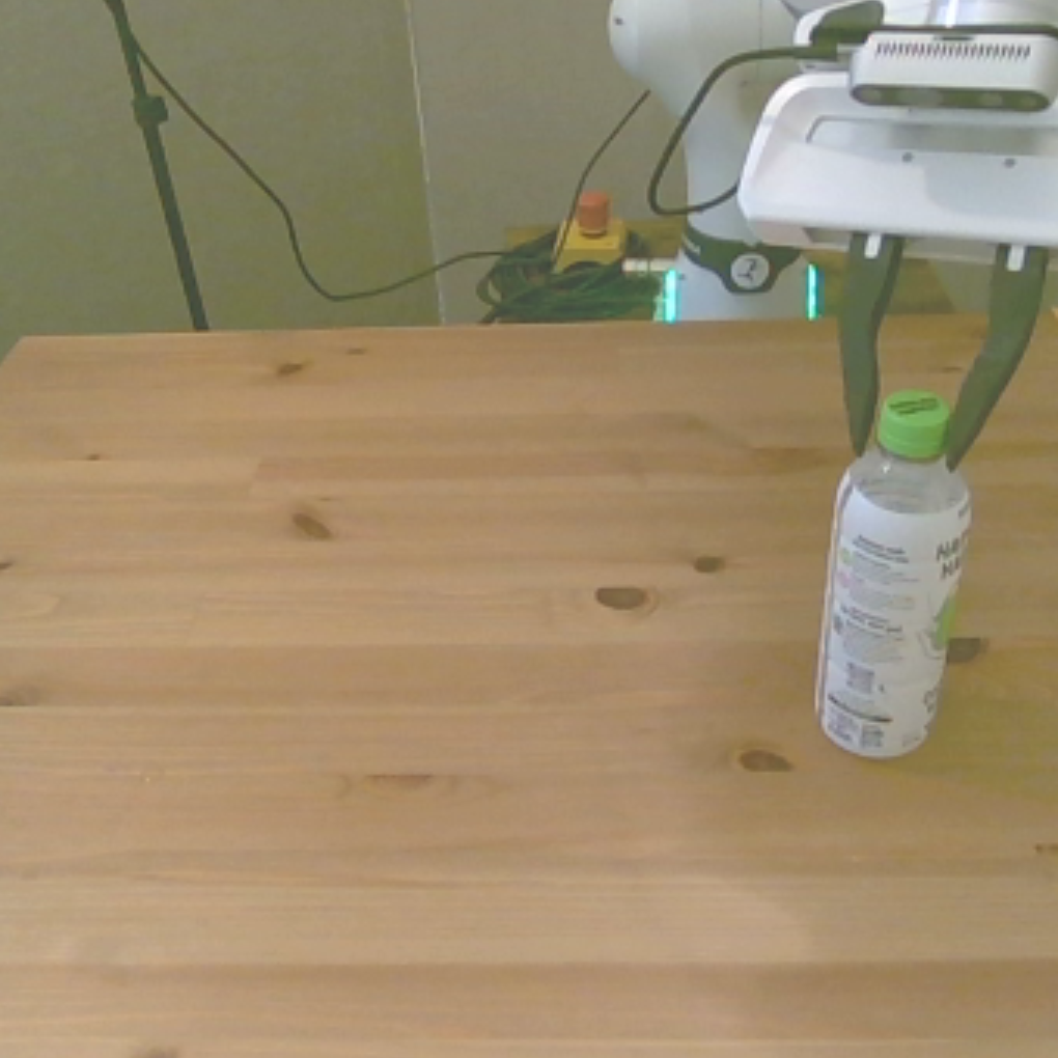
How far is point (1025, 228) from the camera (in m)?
0.518
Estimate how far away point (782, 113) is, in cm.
57.5
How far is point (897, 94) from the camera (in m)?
0.555
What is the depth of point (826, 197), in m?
0.558
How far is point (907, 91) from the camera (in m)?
0.556
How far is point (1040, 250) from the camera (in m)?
0.541
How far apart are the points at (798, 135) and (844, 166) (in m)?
0.029
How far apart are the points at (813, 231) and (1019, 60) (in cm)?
11.7
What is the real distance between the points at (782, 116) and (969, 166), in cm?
9.1
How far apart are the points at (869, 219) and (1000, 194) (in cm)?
5.6
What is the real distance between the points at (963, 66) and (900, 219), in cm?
7.1
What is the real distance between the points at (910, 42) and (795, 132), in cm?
6.5
